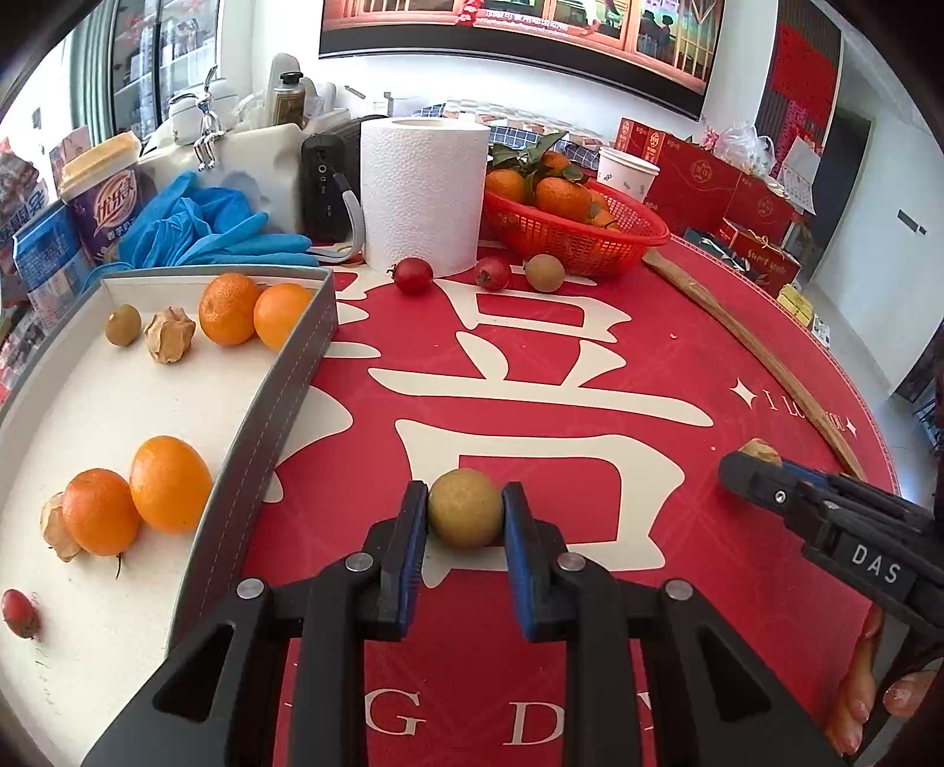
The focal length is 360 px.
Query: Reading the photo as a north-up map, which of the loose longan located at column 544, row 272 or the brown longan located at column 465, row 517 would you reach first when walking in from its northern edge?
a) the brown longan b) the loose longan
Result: b
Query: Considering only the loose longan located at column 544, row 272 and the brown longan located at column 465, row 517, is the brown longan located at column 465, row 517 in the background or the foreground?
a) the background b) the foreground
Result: b
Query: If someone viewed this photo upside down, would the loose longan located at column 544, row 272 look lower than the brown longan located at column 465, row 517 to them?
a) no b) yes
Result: b
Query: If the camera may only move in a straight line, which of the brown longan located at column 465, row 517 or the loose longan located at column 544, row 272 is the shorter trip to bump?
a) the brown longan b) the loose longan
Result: a
